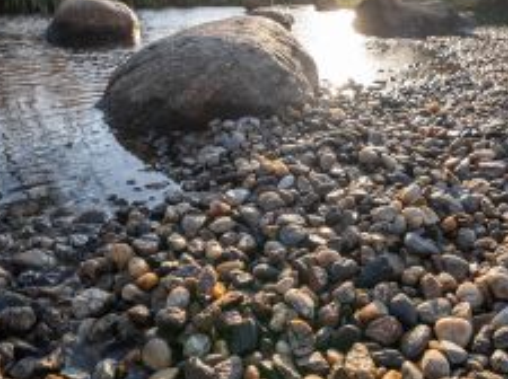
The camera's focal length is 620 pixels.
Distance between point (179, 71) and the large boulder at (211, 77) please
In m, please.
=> 0.07m
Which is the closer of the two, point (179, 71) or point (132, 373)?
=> point (132, 373)
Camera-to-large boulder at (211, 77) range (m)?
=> 1.37m
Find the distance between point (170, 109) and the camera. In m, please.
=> 1.34m
